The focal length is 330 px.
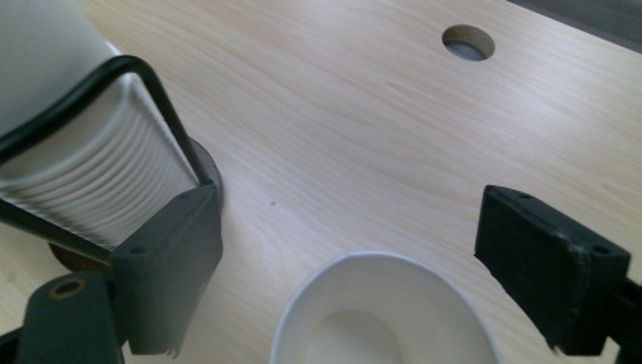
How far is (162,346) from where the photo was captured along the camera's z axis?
64 millimetres

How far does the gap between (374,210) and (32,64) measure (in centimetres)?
18.5

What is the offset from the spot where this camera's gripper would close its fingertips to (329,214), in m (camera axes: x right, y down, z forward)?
(-0.003, 0.016, 0.109)

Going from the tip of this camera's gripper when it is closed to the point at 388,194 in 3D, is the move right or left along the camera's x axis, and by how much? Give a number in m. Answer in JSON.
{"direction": "right", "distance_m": 0.038}

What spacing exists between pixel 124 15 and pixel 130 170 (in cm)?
24.9

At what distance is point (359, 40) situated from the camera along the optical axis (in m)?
0.300

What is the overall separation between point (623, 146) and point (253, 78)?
11.75 inches

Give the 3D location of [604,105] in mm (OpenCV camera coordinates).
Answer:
(239, -64, 274)

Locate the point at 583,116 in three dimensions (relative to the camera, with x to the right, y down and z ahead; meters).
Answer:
(0.216, -0.054, 0.268)

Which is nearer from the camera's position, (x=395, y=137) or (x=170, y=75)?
(x=395, y=137)

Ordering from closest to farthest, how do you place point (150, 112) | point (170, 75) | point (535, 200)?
1. point (535, 200)
2. point (150, 112)
3. point (170, 75)

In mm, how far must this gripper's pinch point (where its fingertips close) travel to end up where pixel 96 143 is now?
89

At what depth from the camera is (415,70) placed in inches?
11.22

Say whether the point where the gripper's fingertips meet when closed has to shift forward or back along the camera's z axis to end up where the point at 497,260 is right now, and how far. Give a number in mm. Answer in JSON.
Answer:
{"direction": "back", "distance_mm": 23}

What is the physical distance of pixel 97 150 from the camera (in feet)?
0.381

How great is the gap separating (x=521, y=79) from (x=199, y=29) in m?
0.291

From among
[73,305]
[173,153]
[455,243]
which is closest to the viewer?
[73,305]

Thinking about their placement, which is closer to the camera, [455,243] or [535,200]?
[535,200]

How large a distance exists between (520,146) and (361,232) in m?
0.145

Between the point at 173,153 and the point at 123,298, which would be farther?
the point at 173,153

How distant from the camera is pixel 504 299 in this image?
7.88 inches

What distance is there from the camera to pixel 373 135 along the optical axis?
0.826 ft

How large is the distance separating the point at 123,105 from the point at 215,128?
0.130 m

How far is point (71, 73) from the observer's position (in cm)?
10.2

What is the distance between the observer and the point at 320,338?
0.187 m

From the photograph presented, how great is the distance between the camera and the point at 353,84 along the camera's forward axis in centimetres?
27.5

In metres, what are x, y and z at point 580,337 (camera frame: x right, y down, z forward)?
(0.053, 0.032, 0.067)
